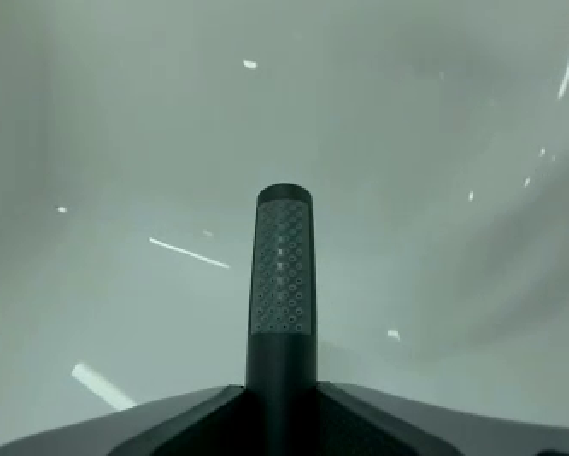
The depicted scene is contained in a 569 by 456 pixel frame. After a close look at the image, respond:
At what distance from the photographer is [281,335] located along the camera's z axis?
0.317 feet

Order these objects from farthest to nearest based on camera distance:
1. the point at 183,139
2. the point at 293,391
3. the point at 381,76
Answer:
the point at 183,139 > the point at 381,76 > the point at 293,391

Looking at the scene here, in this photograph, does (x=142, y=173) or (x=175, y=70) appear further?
(x=142, y=173)

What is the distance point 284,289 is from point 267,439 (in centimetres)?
6.3

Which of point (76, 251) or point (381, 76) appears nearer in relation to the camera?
point (381, 76)

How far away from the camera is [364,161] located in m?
0.34

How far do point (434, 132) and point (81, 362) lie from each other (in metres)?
0.60

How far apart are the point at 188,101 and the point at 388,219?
1.062ft

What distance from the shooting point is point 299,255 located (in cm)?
10.9

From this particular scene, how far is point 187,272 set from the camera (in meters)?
0.38

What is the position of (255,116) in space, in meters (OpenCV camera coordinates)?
(-0.038, -0.150, 0.336)

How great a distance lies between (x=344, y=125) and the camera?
0.32 metres

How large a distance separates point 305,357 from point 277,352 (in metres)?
0.01

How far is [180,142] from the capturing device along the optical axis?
36.0 centimetres

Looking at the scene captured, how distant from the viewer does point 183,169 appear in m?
0.37

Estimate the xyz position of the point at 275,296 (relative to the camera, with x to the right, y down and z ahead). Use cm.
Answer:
(-0.3, 2.8, 10.2)

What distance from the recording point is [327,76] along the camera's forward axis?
301 millimetres

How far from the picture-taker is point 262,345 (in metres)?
0.10

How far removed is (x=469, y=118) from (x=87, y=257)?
0.61m

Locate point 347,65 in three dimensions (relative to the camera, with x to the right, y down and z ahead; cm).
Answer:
(7.7, -20.0, 29.1)

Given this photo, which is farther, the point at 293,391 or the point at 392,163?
the point at 392,163

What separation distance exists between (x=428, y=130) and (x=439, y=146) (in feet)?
0.09

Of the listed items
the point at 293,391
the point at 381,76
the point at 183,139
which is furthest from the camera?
the point at 183,139
